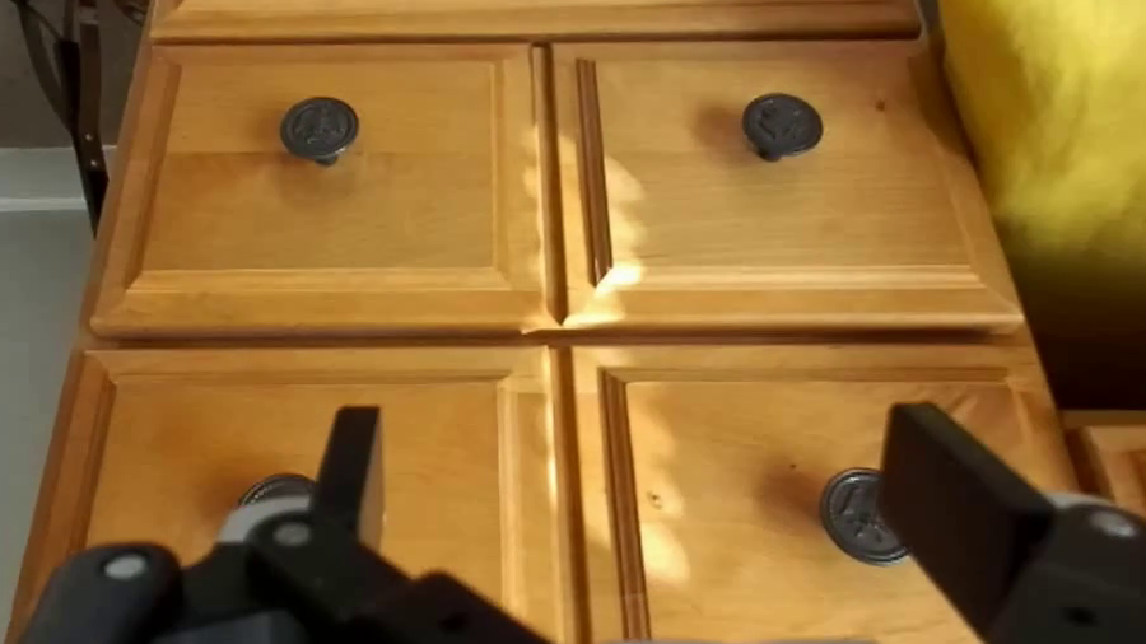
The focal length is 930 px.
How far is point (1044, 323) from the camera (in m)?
0.46
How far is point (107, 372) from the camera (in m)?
0.34
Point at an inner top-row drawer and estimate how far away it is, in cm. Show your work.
Position in the image: (381, 189)
Edges: (116, 192), (976, 184)
Apparent size = sqrt((976 - 116)**2 + (192 - 184)**2) = 860 px
Real size ~ 34.9 cm
Depth = focal length * real size / apparent size = 930 * 34.9 / 860 = 37.7 cm
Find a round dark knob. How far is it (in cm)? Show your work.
Position in the image: (318, 125)
Edges: (284, 116), (355, 141)
Apparent size = sqrt((355 - 284)**2 + (141 - 116)**2) = 75 px
Real size ~ 3.1 cm
Depth = focal length * real size / apparent size = 930 * 3.1 / 75 = 38.4 cm
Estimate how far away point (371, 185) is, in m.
0.38
